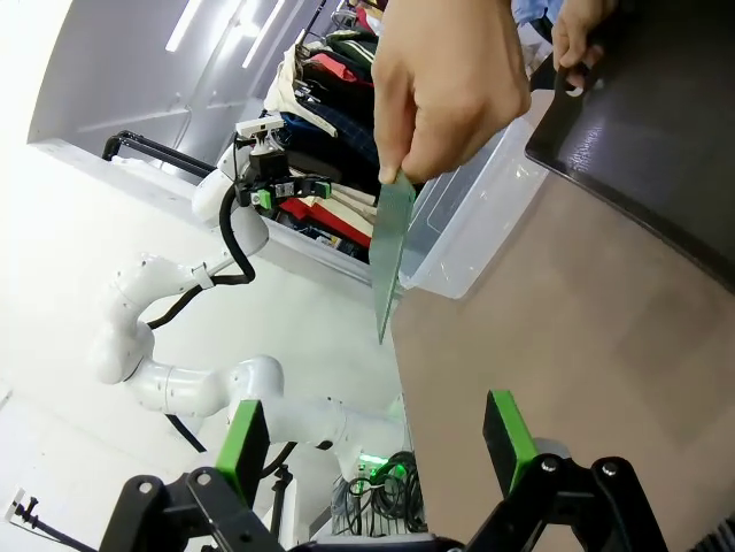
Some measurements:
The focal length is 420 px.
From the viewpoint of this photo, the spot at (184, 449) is 94.5 in away.
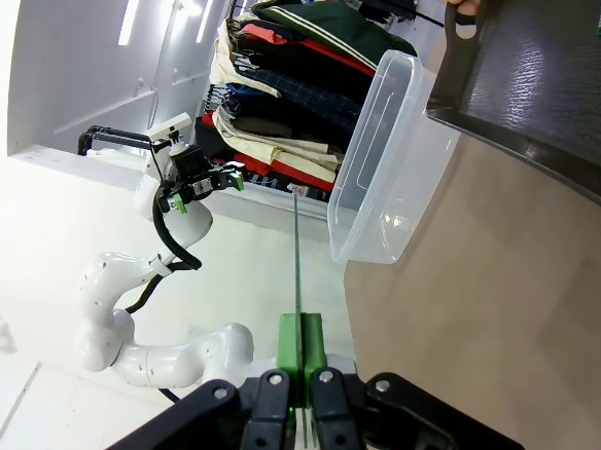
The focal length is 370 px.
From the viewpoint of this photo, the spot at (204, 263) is 77.7 in away.
